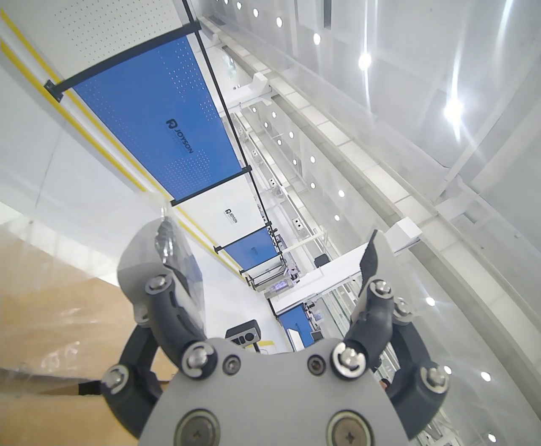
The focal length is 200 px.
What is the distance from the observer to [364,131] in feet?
23.969

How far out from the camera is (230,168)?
2419 millimetres

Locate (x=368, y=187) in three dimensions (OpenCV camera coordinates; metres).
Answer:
(3.321, -1.265, 7.203)

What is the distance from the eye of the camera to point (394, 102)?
19.940 feet

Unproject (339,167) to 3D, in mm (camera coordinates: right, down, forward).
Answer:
(2502, -2190, 7871)

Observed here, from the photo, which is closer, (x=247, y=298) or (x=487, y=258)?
(x=247, y=298)

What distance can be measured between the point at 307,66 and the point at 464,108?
6.297 meters

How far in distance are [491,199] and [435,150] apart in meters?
1.957

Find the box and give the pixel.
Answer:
[51,304]

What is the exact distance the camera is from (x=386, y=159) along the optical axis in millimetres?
7098

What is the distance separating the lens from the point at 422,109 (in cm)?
550.2

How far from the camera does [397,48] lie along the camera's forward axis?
5.225 meters

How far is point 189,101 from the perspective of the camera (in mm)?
1745

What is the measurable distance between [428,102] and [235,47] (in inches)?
420.81

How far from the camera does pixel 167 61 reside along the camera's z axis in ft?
4.820

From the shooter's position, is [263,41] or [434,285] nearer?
[434,285]

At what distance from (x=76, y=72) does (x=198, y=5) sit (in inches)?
624.67

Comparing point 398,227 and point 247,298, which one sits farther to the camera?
point 398,227
